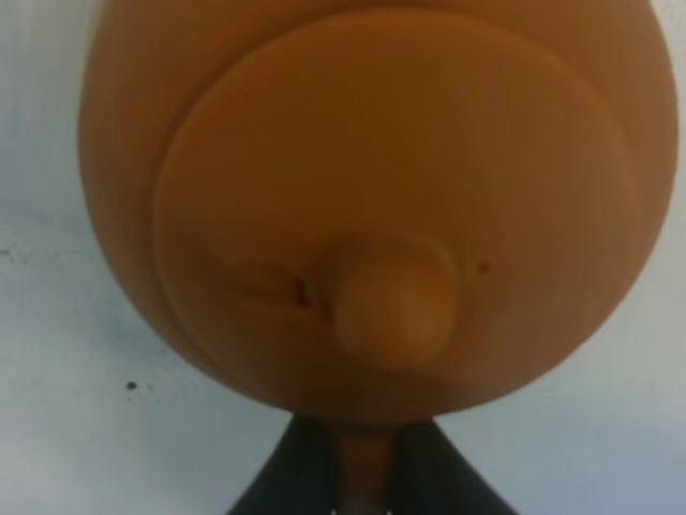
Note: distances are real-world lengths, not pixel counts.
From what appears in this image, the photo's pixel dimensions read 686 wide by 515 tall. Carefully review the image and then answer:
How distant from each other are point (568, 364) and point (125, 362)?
0.131 metres

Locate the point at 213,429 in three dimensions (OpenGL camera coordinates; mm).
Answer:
(-42, -52, -204)

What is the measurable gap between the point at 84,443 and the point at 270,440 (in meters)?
0.057

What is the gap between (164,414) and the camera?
20.0 cm

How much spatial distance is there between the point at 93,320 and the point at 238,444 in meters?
0.062

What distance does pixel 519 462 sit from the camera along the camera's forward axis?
22.0 centimetres

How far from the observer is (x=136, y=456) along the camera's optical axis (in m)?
0.208

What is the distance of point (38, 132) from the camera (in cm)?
15.2

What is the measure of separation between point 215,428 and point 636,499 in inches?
5.90

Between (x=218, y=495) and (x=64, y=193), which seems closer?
(x=64, y=193)

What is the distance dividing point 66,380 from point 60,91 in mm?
86

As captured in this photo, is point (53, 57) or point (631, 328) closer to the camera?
point (53, 57)

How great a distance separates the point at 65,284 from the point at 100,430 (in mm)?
54

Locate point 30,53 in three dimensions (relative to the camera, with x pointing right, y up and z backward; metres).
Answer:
(-0.069, 0.045, -0.142)

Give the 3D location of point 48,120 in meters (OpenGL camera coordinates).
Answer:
(-0.069, 0.032, -0.150)

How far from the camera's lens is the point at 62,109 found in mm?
149

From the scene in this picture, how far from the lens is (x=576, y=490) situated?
22.9cm

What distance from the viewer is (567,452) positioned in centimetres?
21.9

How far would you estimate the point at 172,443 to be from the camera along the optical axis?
20.6cm

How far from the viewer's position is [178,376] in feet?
0.630

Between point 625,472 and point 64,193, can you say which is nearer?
point 64,193
